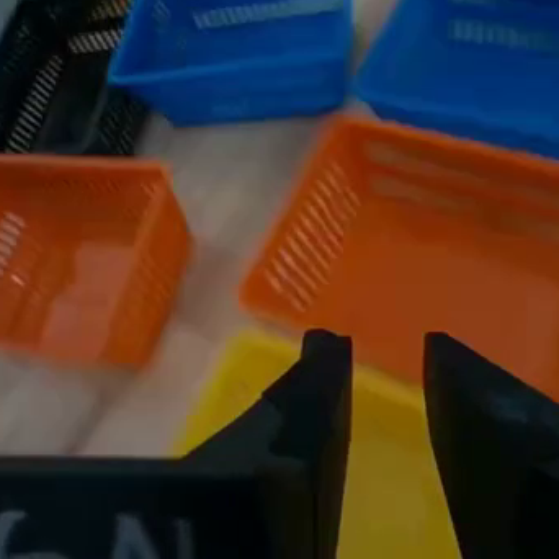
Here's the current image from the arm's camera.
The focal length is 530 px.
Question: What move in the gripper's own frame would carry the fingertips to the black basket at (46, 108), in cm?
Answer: left: 25.0; up: 3.3; forward: 33.8

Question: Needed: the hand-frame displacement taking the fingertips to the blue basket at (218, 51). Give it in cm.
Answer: left: 11.1; up: 7.5; forward: 34.0

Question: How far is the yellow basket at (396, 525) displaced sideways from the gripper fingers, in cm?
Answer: right: 1.1

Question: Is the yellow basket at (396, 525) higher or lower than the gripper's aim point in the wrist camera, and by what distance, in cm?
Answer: down: 13.2

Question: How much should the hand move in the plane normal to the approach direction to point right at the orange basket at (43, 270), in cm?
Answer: left: 21.0; down: 6.3

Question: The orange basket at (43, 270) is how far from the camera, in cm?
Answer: 34.4

